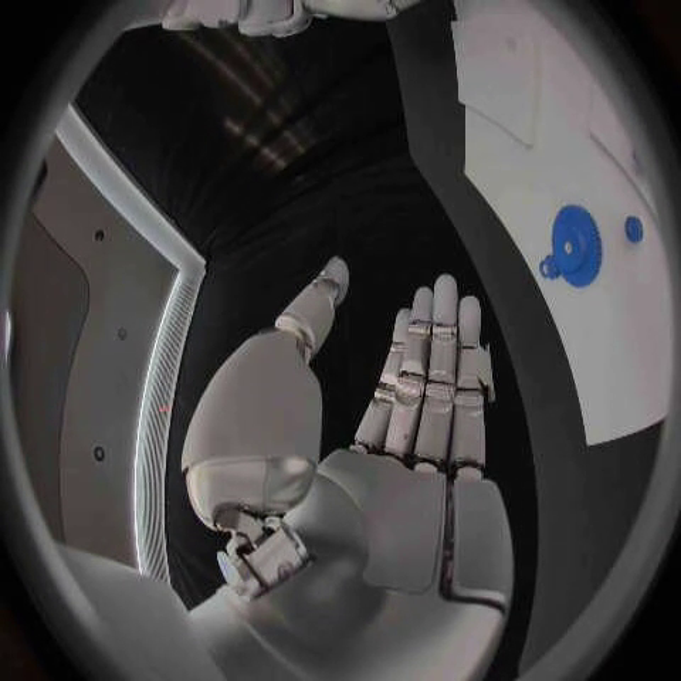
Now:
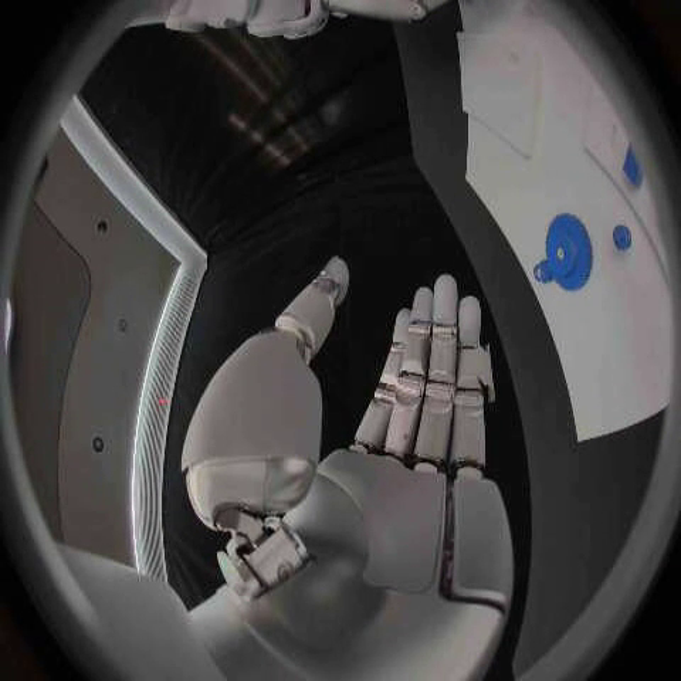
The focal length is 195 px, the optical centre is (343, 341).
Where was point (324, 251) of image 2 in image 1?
[323, 252]
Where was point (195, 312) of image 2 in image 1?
[194, 318]
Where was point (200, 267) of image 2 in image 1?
[199, 273]
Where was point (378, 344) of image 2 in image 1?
[377, 343]
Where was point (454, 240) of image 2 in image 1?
[454, 237]
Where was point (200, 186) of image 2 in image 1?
[197, 192]
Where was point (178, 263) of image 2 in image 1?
[176, 270]
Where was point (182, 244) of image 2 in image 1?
[180, 251]
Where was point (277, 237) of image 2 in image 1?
[275, 240]
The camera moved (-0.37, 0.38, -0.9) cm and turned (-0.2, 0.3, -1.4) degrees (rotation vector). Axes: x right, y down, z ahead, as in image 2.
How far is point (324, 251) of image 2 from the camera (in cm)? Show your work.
Match in image 1: (323, 252)
Lens distortion: too large to triangulate
Depth by eye ≈ 90.3 cm
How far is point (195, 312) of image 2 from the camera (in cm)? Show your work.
Match in image 1: (194, 318)
Lens distortion: too large to triangulate
Depth by eye ≈ 126.1 cm
